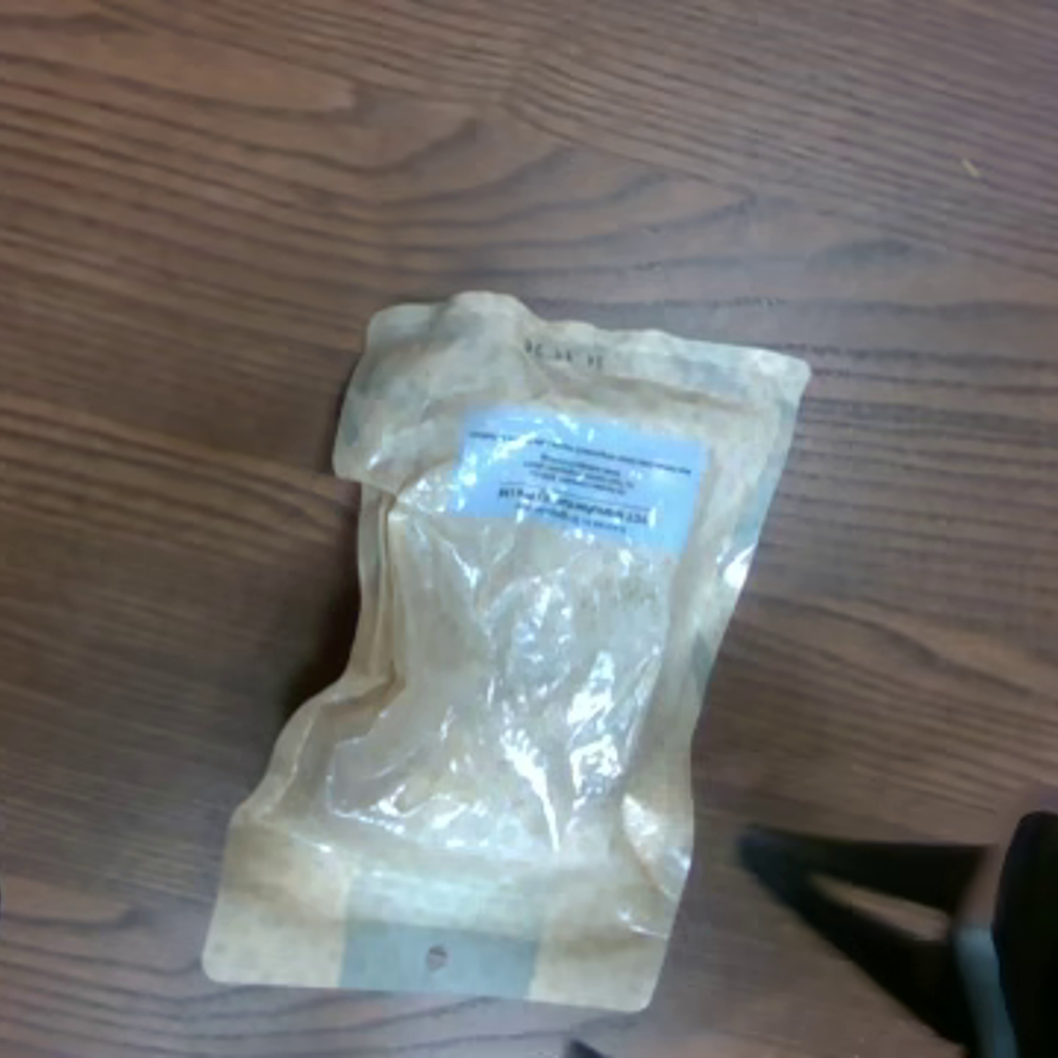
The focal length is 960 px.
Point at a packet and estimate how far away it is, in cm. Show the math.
Position in the image: (459, 862)
Edge pixels: (425, 987), (585, 324)
Span in pixels = sqrt((585 - 425)^2 + (987 - 324)^2) = 682 px
Actual span ≈ 22.3 cm
Distance from the camera = focal length * actual span / span in pixels = 960 * 22.3 / 682 = 31.4 cm
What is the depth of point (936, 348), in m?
0.316
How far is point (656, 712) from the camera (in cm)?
31.3
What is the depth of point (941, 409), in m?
0.318
